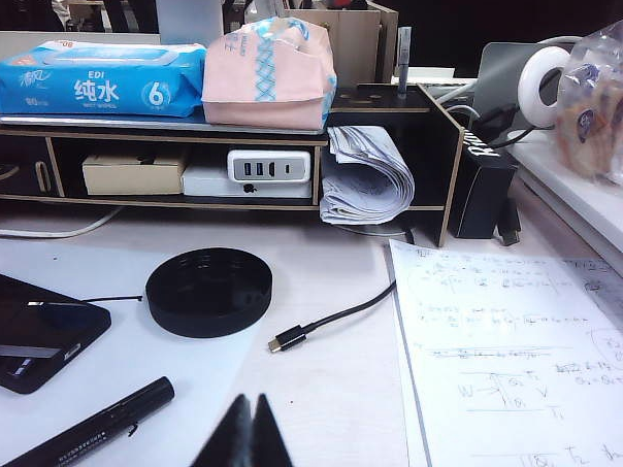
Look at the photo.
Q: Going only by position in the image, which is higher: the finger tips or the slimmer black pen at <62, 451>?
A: the finger tips
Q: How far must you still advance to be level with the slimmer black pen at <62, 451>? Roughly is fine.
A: 83 millimetres
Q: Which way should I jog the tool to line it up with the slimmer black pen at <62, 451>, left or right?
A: left
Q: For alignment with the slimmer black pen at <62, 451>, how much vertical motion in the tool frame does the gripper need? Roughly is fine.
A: down by 154 millimetres
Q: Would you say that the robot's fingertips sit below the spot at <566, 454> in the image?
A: no
